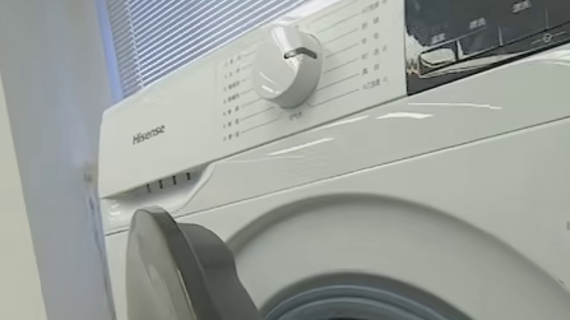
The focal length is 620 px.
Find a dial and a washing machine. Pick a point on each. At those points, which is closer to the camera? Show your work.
Dial: pixel (288, 52), depth: about 37.7 cm
Washing machine: pixel (492, 167), depth: about 31.7 cm
Comparison: 31.7 < 37.7
Answer: washing machine
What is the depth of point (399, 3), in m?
0.343
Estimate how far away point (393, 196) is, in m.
0.360
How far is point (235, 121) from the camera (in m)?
0.425
